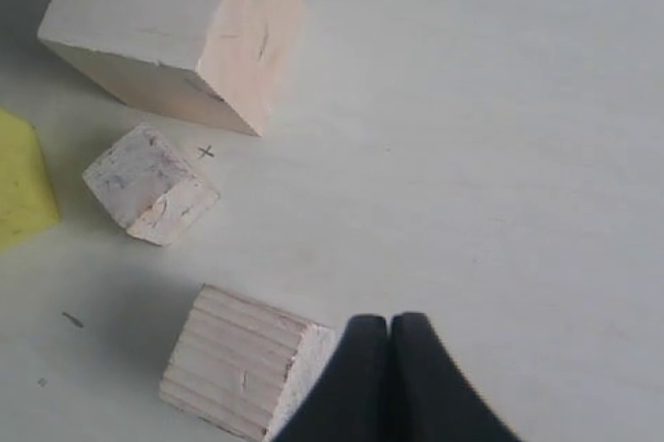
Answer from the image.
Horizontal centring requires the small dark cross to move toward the right.
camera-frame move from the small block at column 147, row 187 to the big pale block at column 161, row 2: 1.4 cm to the right, 7.9 cm up and 2.3 cm back
